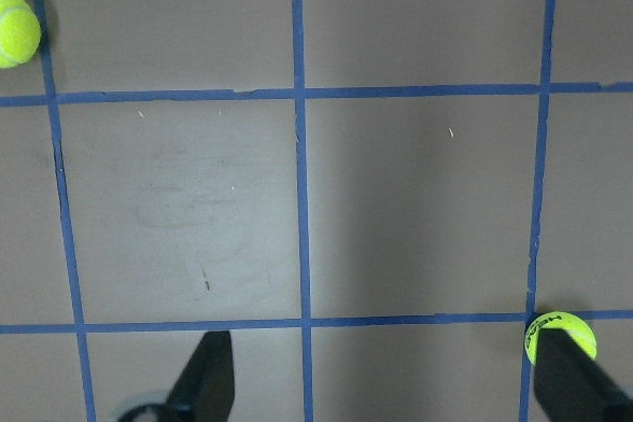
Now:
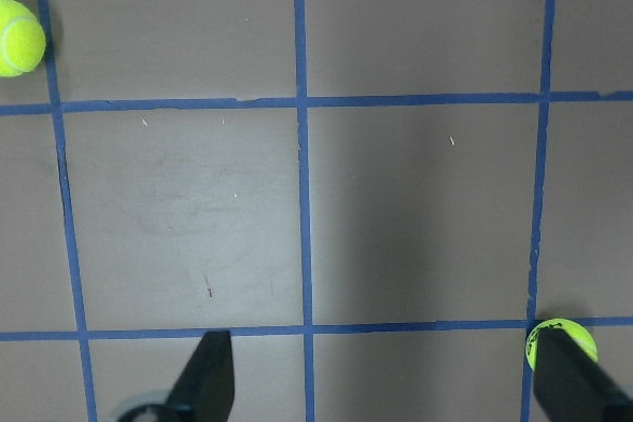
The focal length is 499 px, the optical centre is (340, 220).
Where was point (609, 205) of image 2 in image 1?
[610, 197]
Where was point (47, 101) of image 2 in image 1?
[43, 93]
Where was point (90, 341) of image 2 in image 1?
[88, 334]
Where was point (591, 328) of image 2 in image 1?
[591, 322]
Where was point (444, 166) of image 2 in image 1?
[443, 158]
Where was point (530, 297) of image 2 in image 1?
[529, 290]
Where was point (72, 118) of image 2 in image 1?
[68, 110]
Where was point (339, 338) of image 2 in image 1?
[337, 331]
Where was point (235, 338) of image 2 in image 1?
[233, 333]
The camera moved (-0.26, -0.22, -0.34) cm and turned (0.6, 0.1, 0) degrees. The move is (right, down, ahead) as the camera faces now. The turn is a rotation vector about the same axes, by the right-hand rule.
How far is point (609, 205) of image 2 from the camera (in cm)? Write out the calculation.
In image 1: (610, 197)
Lens distortion: small
With the camera's turn undone = (610, 197) rotated by (-0.6, -0.1, 0) degrees = (609, 202)
Shift in y = 202 − 205 = -3 px, too small to triangulate
Depth ≈ 51.8 cm
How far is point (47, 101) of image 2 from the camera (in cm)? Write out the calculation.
In image 1: (43, 93)
Lens distortion: small
With the camera's turn undone = (43, 93) rotated by (-0.6, -0.1, 0) degrees = (43, 98)
Shift in x = 43 − 47 = -4 px, too small to triangulate
Depth ≈ 49.1 cm
